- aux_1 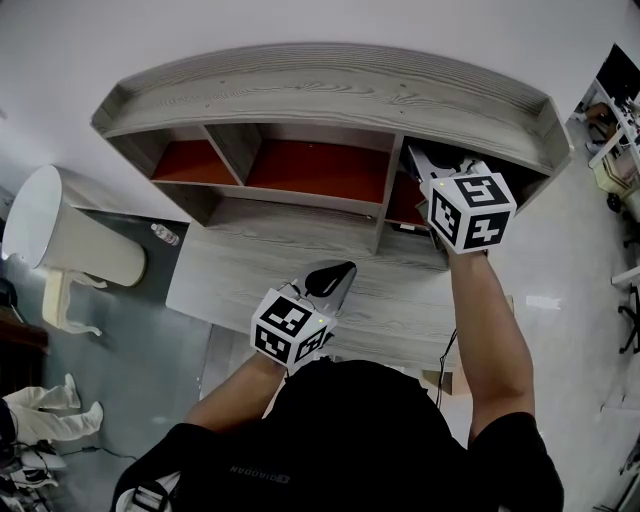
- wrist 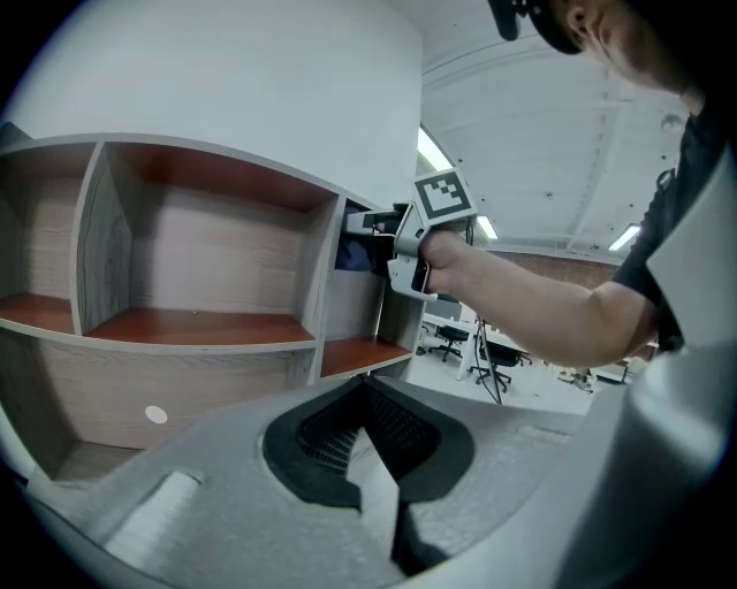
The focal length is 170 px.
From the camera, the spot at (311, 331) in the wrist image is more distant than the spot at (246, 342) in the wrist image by 7.0 cm.
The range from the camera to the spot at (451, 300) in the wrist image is 238.4 cm.
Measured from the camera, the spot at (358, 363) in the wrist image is 31.2 cm away.
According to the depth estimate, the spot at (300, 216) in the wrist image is 30.9 cm from the camera.
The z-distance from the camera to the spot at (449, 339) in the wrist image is 278.8 cm.
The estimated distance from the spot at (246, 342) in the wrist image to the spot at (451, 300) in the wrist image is 260.8 cm.
